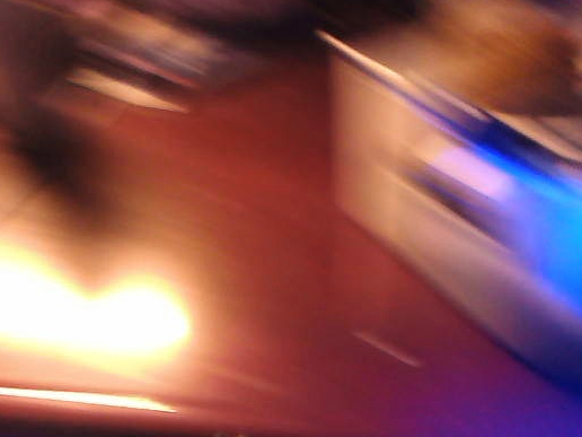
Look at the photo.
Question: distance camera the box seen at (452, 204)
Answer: About 20.9 centimeters.

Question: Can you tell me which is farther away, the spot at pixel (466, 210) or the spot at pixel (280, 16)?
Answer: The spot at pixel (280, 16).

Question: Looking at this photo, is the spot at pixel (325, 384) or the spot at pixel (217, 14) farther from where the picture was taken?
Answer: It would be the spot at pixel (217, 14).

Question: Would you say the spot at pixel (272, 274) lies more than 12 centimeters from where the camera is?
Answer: yep

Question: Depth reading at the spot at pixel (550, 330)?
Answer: 20.8 centimeters.

